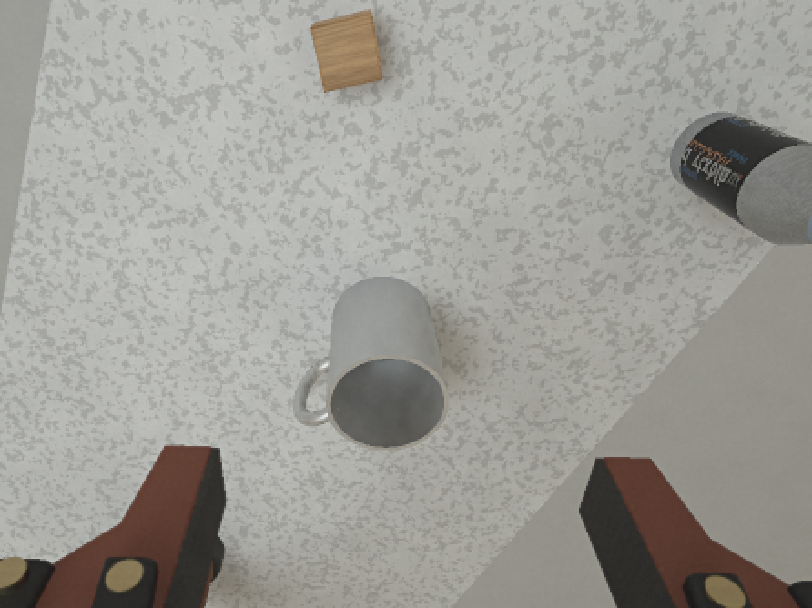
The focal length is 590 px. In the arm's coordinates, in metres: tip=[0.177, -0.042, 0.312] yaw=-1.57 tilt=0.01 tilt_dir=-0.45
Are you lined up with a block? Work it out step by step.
Block: at (346, 50)
Going straight down, the gripper lands at: (370, 106)
Gap right in the picture ≈ -0.015 m
Gap up in the picture ≈ 0.037 m
Picture right, in the arm's axes = (cos(yaw), sin(yaw)) = (cos(-1.57), sin(-1.57)) = (0.001, -1.000)
Picture up, in the arm's axes = (-sin(yaw), cos(yaw)) = (1.000, 0.001)
Move = gap right × picture right + gap up × picture up = -0.015 × (0.001, -1.000) + 0.037 × (1.000, 0.001) = (0.037, 0.015) m
Goal = tip + move = (0.177, -0.042) + (0.037, 0.015) = (0.214, -0.027) m
Distance to move = √(0.037² + 0.015²) = 0.040 m
Lined up (within 0.02 m)? 0.040 ≥ 0.02, so no
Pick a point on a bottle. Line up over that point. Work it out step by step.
Bottle: at (749, 175)
Going straight down, the gripper lands at: (370, 106)
Gap right in the picture ≈ 0.202 m
Gap up in the picture ≈ -0.015 m
Picture right, in the arm's axes = (cos(yaw), sin(yaw)) = (cos(-1.57), sin(-1.57)) = (0.001, -1.000)
Picture up, in the arm's axes = (-sin(yaw), cos(yaw)) = (1.000, 0.001)
Move = gap right × picture right + gap up × picture up = 0.202 × (0.001, -1.000) + (-0.015) × (1.000, 0.001) = (-0.015, -0.202) m
Goal = tip + move = (0.177, -0.042) + (-0.015, -0.202) = (0.162, -0.244) m
Distance to move = √((-0.015)² + (-0.202)²) = 0.203 m
Lined up already (within 0.02 m)? 0.203 ≥ 0.02, so no
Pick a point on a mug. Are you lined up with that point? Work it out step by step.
Mug: at (383, 386)
Going straight down, the gripper lands at: (370, 106)
Gap right in the picture ≈ 0.017 m
Gap up in the picture ≈ -0.197 m
Picture right, in the arm's axes = (cos(yaw), sin(yaw)) = (cos(-1.57), sin(-1.57)) = (0.001, -1.000)
Picture up, in the arm's axes = (-sin(yaw), cos(yaw)) = (1.000, 0.001)
Move = gap right × picture right + gap up × picture up = 0.017 × (0.001, -1.000) + (-0.197) × (1.000, 0.001) = (-0.197, -0.017) m
Goal = tip + move = (0.177, -0.042) + (-0.197, -0.017) = (-0.020, -0.059) m
Distance to move = √((-0.197)² + (-0.017)²) = 0.198 m
Lined up (within 0.02 m)? 0.198 ≥ 0.02, so no
